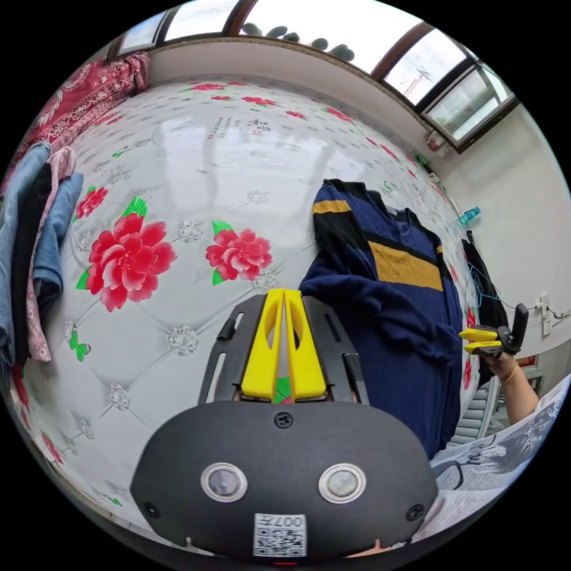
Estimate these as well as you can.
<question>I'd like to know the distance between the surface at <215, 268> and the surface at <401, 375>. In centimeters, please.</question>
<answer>Around 34.8 centimeters</answer>
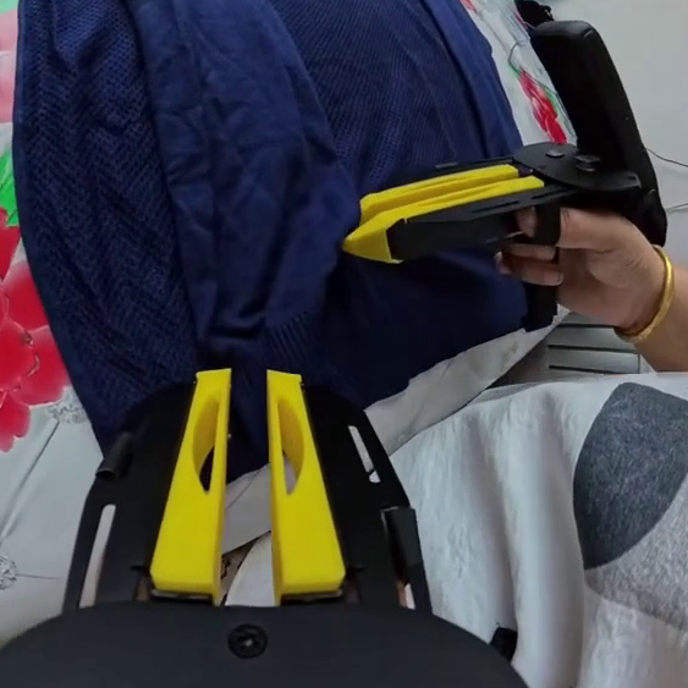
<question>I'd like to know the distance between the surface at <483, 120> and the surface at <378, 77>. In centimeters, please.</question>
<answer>Around 16.7 centimeters</answer>
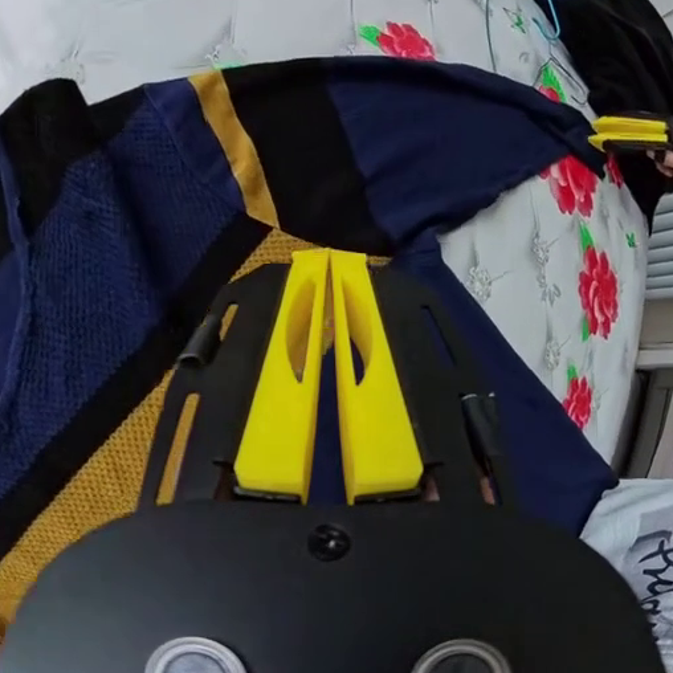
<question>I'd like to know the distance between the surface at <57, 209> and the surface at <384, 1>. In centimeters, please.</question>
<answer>Around 37.2 centimeters</answer>
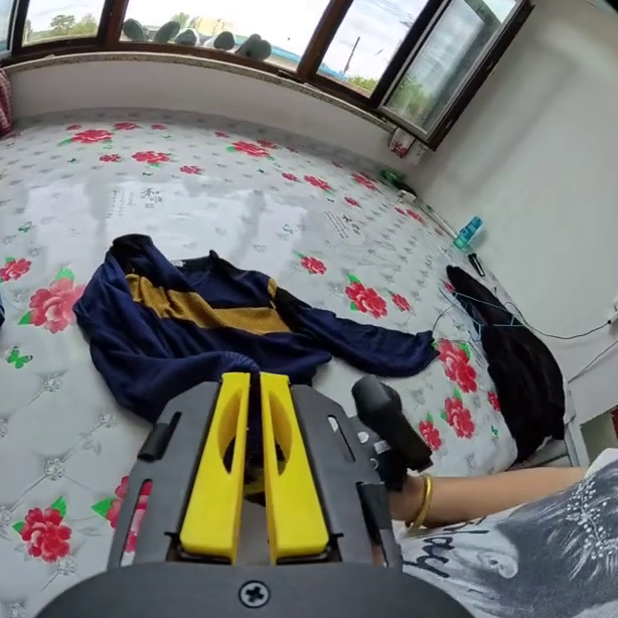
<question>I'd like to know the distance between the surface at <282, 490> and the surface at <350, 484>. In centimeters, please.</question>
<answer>Around 2.0 centimeters</answer>
